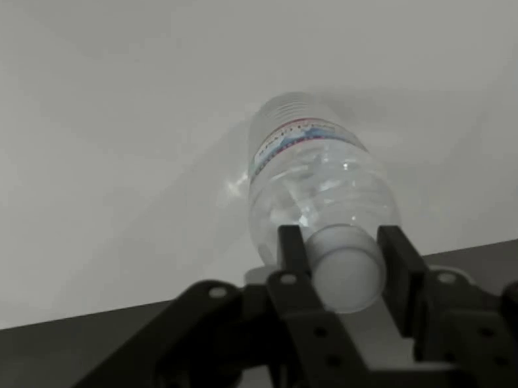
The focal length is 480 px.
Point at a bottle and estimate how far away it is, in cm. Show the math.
Pixel: (318, 180)
Edge pixels: (249, 203), (394, 201)
Apparent span = √((394 - 249)² + (203 - 201)²) = 145 px
Real span ≈ 6.1 cm
Depth = focal length × real span / apparent span = 480 × 6.1 / 145 = 20.2 cm
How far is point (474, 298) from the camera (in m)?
0.119
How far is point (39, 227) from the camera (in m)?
0.397
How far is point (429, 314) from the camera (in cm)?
11.7
